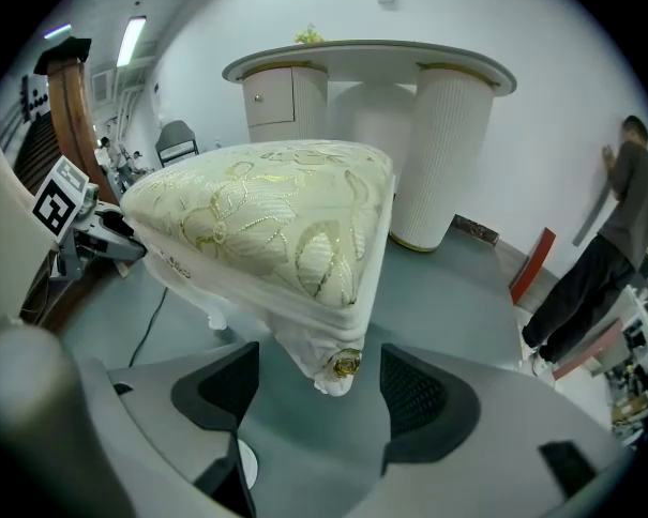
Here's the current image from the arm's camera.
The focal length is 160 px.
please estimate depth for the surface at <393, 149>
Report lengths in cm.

I'd say 85.8 cm.

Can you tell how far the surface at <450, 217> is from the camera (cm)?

Approximately 58.5 cm.

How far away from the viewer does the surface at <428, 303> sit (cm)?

55.0 cm from the camera.

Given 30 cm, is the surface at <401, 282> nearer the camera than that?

no

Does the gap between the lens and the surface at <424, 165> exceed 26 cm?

yes

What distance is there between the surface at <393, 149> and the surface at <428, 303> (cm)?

Around 90.5 cm, point to point.

